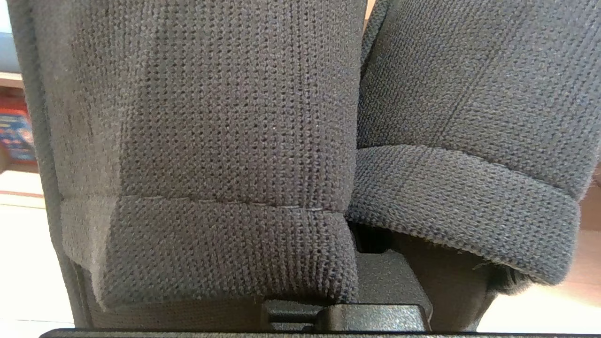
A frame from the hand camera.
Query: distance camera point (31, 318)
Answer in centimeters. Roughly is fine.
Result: 67
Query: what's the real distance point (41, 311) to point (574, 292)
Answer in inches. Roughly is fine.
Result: 52
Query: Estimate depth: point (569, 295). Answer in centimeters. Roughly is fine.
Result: 79
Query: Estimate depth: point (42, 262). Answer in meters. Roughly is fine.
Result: 0.77
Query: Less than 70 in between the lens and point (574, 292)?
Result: Yep.
